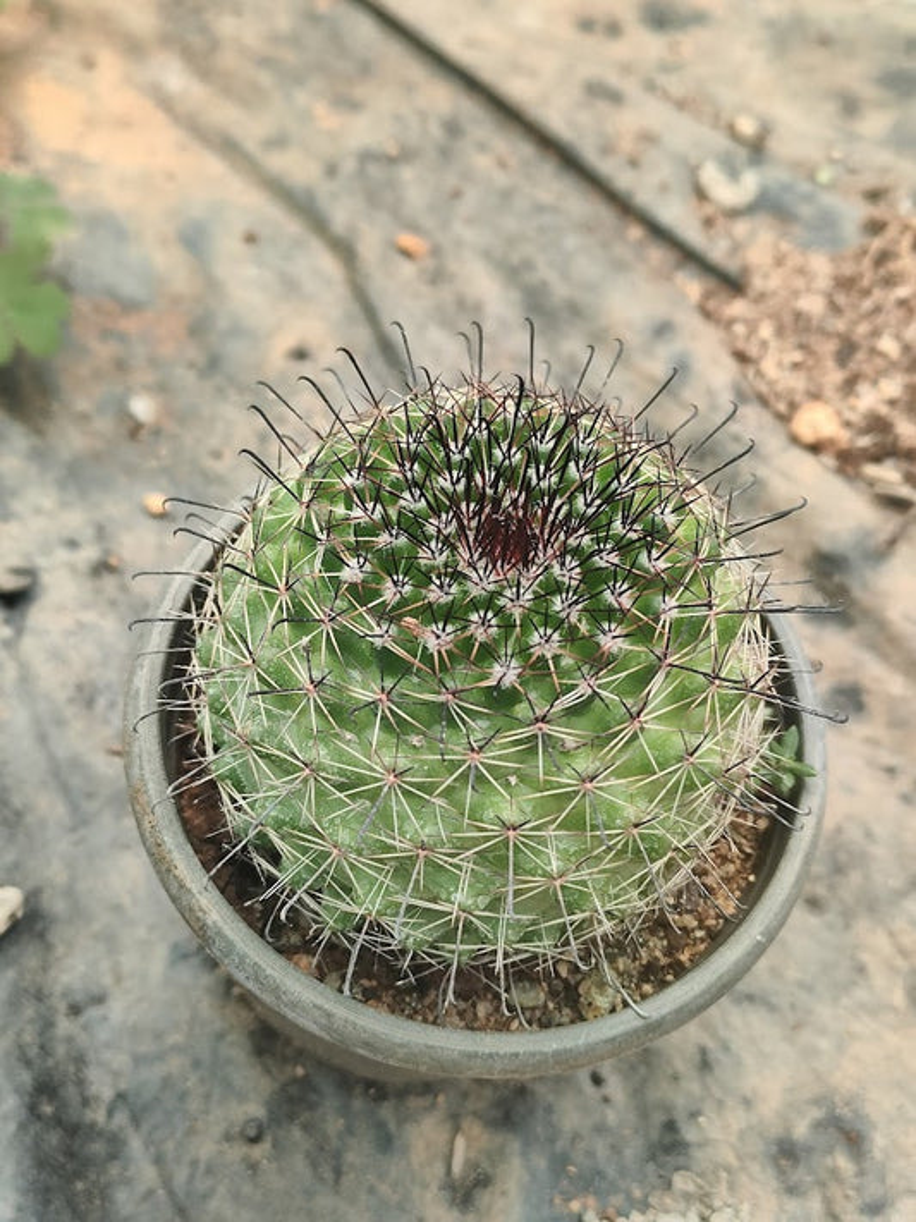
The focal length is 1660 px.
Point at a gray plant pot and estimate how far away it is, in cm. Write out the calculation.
Pixel: (409, 1038)
Edge pixels: (146, 848), (755, 961)
Apparent span = sqrt((755 - 146)^2 + (961 - 848)^2) = 619 px
Actual span ≈ 11.1 cm
Distance from the camera = focal length * actual span / apparent span = 1660 * 11.1 / 619 = 29.8 cm
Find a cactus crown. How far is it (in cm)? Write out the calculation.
Pixel: (482, 674)
Edge pixels: (353, 942), (610, 411)
Apparent span = sqrt((610 - 353)^2 + (942 - 411)^2) = 590 px
Actual span ≈ 10.0 cm
Distance from the camera = focal length * actual span / apparent span = 1660 * 10.0 / 590 = 28.1 cm
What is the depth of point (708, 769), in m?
0.280
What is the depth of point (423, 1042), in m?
0.286
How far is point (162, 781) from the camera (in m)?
0.309
